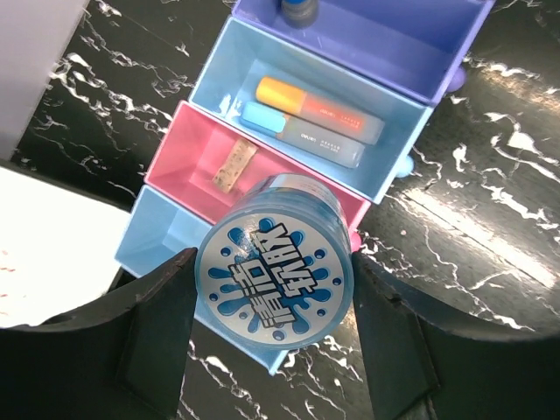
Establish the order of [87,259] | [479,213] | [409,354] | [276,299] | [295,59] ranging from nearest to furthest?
1. [409,354]
2. [276,299]
3. [295,59]
4. [479,213]
5. [87,259]

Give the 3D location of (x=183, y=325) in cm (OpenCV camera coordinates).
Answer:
(-3.4, 3.9, 11.7)

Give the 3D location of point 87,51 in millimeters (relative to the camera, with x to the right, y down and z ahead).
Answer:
(-213, -179, 372)

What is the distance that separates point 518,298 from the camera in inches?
11.31

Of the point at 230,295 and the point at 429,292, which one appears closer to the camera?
the point at 230,295

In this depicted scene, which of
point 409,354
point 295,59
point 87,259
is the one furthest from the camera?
point 87,259

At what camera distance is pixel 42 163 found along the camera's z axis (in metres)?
0.390

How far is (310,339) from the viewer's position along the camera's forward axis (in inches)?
5.47

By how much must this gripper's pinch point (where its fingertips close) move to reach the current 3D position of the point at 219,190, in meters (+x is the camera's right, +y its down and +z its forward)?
(-0.060, -0.042, 0.190)

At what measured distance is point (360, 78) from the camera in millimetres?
240

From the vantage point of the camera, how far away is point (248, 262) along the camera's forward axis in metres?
0.134

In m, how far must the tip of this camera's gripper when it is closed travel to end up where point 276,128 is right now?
0.184

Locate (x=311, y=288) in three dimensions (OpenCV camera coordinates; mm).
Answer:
(12, 29, 132)

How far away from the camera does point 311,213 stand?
0.428 ft

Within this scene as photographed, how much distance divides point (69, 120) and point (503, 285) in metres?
0.469

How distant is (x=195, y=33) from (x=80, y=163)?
0.622 ft

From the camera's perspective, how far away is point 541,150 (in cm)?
28.0

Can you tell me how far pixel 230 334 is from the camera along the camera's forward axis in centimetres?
14.7

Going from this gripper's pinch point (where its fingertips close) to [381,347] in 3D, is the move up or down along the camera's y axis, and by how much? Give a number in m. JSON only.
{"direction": "down", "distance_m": 0.021}

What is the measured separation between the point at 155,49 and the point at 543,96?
0.365 meters

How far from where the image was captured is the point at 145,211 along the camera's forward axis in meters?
0.296

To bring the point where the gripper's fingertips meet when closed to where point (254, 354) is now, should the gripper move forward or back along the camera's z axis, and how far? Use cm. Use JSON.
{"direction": "forward", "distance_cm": 11.7}

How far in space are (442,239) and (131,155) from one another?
32.1 cm

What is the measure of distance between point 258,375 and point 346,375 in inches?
3.41

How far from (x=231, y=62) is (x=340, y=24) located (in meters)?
0.108

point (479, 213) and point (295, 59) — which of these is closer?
point (295, 59)

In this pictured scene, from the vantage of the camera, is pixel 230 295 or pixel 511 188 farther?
pixel 511 188
